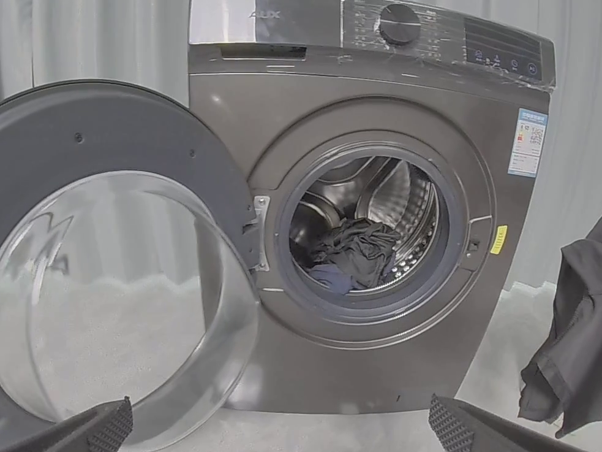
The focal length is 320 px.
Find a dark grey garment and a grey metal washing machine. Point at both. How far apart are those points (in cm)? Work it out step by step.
Dark grey garment: pixel (362, 245), depth ≈ 69.1 cm
Grey metal washing machine: pixel (349, 107), depth ≈ 44.3 cm
Gap across the image ≈ 22.1 cm
Depth gap = 69.1 − 44.3 = 24.8 cm
Distance = √(gap across the image² + depth gap²) = √(22.1² + 24.8²) = 33.2 cm
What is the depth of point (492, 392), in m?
0.748
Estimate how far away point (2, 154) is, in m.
0.191
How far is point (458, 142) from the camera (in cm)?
45.3
